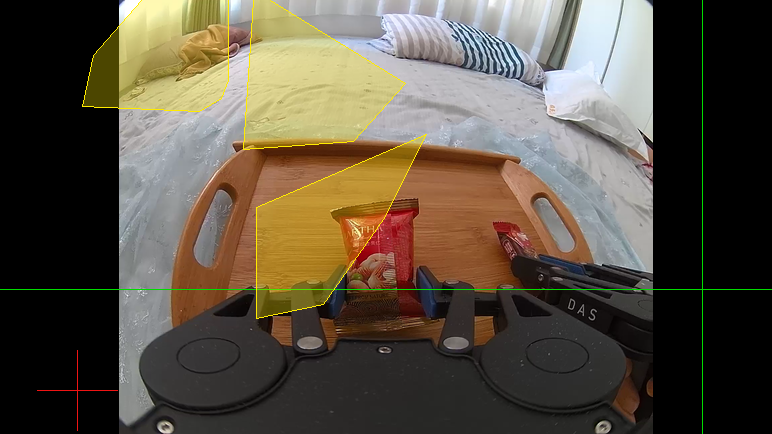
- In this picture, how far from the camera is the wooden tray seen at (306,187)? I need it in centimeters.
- around 23.7cm
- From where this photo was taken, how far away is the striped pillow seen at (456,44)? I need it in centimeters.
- around 90.5cm
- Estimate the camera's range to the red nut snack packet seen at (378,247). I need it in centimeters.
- around 14.8cm
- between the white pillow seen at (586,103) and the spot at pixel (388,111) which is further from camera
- the white pillow seen at (586,103)
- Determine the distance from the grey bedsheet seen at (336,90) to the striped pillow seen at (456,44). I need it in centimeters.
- around 80.1cm
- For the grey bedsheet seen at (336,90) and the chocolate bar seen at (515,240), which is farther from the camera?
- the grey bedsheet
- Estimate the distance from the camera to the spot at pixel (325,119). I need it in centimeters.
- around 36.3cm
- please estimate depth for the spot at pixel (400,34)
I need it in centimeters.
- around 84.5cm
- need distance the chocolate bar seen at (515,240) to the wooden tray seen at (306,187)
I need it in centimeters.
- around 20.5cm
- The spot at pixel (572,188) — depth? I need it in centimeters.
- around 30.7cm
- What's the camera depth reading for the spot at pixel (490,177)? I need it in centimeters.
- around 30.3cm
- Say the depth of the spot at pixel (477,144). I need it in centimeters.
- around 35.7cm
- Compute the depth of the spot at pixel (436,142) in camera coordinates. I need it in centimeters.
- around 34.4cm
